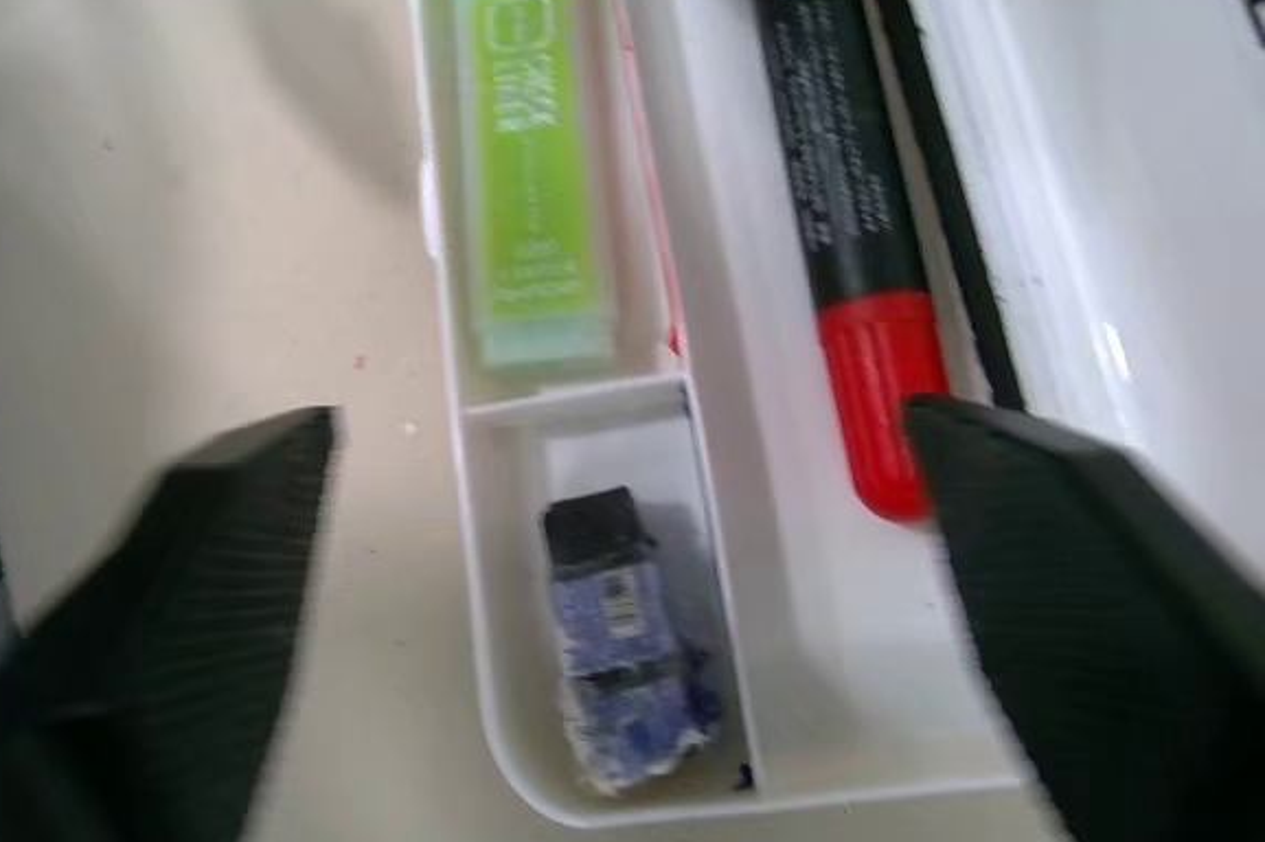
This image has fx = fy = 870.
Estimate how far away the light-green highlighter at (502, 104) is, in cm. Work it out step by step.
Actual size ≈ 2.3 cm
Edge pixels: (457, 108), (580, 98)
Apparent size = √((580 - 457)² + (108 - 98)²) = 123 px
Distance from the camera = focal length · actual size / apparent size = 870 · 2.3 / 123 = 16.3 cm
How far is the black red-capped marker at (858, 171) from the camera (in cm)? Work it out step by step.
Actual size ≈ 1.8 cm
Edge pixels: (789, 186), (900, 163)
Apparent size = √((900 - 789)² + (186 - 163)²) = 113 px
Distance from the camera = focal length · actual size / apparent size = 870 · 1.8 / 113 = 13.9 cm
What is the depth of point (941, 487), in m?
0.094
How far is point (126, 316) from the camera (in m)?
0.187
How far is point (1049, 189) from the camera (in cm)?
13.1
